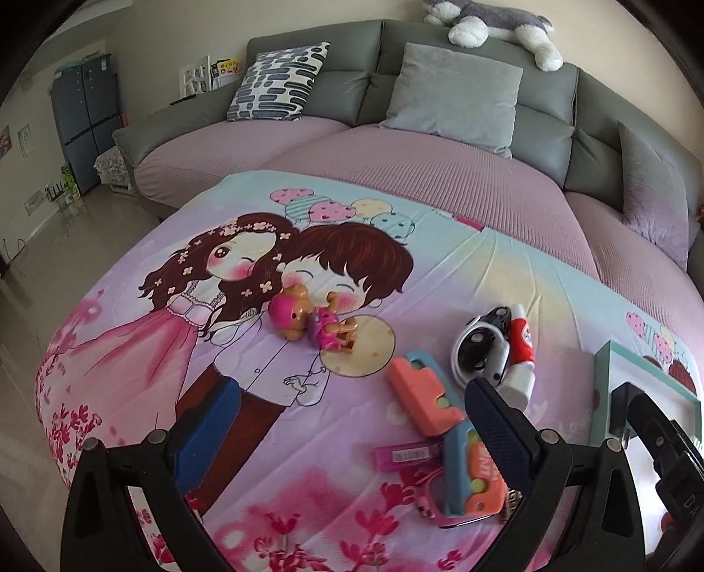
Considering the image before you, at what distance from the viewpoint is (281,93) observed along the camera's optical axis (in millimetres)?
747

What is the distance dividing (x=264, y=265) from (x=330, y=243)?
8.0 cm

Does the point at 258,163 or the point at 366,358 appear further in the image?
the point at 258,163

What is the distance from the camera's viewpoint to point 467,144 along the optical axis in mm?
619

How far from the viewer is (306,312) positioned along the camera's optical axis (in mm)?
226

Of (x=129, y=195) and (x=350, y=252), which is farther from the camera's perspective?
(x=129, y=195)

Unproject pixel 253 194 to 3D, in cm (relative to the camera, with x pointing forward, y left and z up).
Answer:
(39.0, 15.6, 17.5)

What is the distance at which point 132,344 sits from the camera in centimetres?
21.5

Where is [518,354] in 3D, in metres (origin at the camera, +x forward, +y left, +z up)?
(0.207, -0.150, -0.046)

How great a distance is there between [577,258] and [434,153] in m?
0.397

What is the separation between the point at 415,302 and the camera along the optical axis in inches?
10.22

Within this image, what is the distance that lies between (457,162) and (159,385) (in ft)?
2.181

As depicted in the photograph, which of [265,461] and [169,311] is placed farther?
[169,311]

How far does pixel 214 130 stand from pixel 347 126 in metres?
0.522

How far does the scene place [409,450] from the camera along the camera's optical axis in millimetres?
167

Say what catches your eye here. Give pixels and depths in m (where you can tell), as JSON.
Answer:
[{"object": "smartwatch", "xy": [475, 352], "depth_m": 0.205}, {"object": "coral case", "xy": [422, 391], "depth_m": 0.188}, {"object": "floor", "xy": [66, 246]}, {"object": "pink tube", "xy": [405, 453], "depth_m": 0.166}, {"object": "teal-orange case", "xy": [475, 474], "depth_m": 0.131}, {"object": "red bottle", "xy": [521, 347], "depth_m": 0.209}]

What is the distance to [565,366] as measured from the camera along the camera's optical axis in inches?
8.29

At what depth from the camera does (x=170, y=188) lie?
28.07 inches
